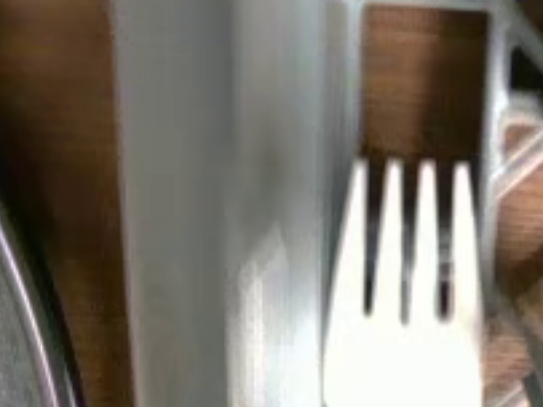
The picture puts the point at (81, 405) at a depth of 20.2 centimetres.
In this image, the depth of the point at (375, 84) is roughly 17.1 centimetres.
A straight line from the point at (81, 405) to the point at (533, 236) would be 10.8 centimetres long.
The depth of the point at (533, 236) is 17.3 centimetres.
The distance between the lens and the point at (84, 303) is 19.8 centimetres.
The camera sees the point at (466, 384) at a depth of 15.8 centimetres.
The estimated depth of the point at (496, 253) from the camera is 17.4 centimetres.
